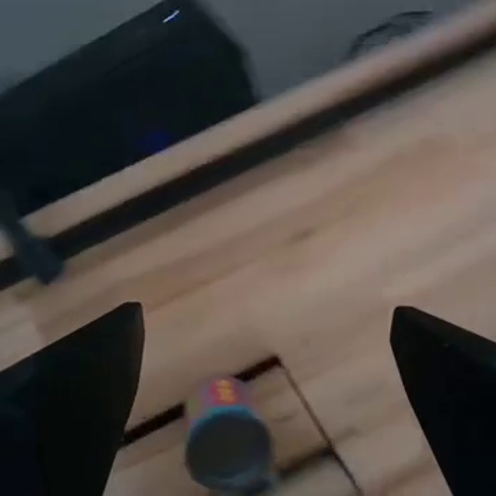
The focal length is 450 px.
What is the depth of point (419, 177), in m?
0.36
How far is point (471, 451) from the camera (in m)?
0.08
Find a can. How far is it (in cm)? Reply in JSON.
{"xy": [228, 434], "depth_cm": 30.7}
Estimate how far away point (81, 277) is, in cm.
34.3
